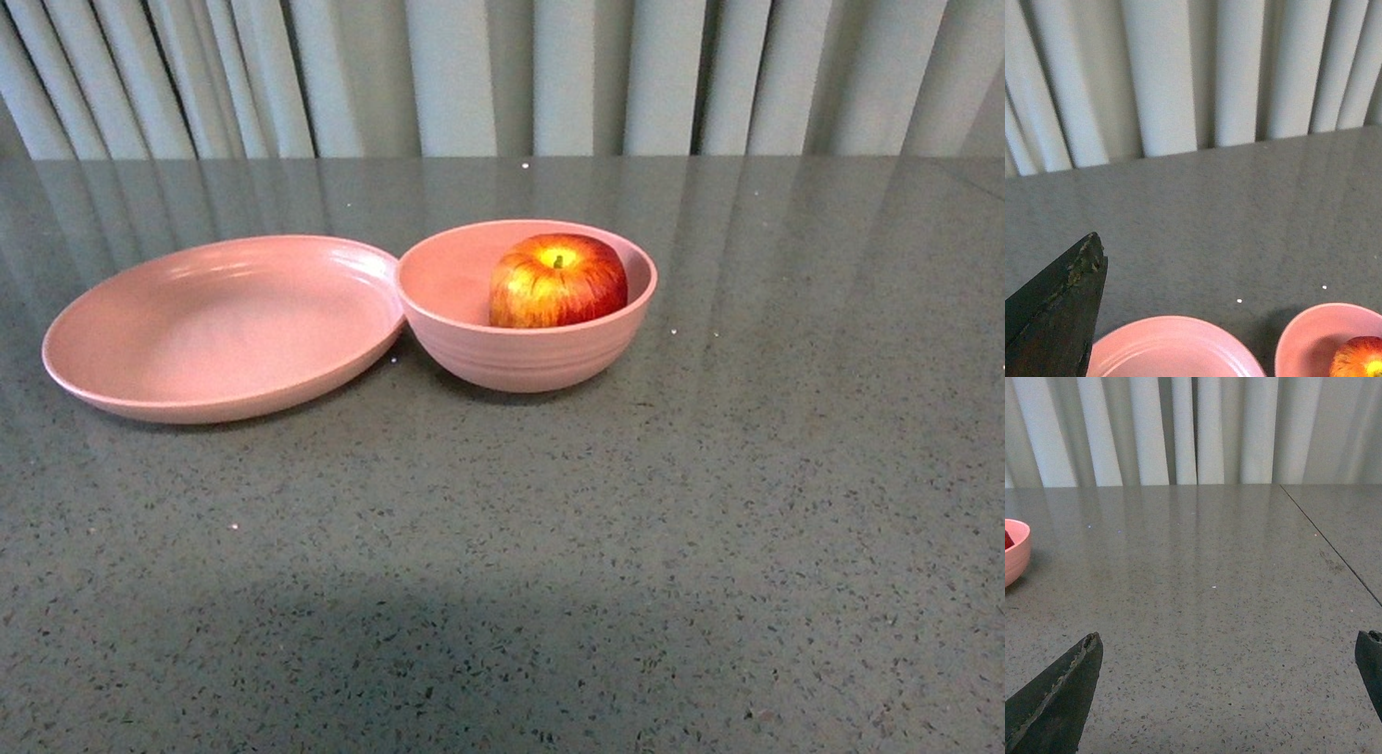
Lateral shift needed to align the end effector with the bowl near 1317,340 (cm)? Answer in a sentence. The side-to-side move that centers the gripper on the bowl near 1317,340 is 8.6 centimetres right.
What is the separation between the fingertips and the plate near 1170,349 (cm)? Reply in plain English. Straight-line range from the fingertips to the plate near 1170,349: 31.1 centimetres.
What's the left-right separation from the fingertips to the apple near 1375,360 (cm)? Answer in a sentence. Compared with the fingertips, the apple near 1375,360 sits off to the side by 12.6 centimetres right.
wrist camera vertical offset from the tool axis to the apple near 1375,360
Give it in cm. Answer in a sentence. In the end effector frame, the vertical misalignment between the approach axis and the apple near 1375,360 is 23.6 centimetres down.
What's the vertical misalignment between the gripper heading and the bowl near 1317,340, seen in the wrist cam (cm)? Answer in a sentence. For the arm to point straight at the bowl near 1317,340, its up/down shift in the gripper's own frame is 25.7 centimetres down.
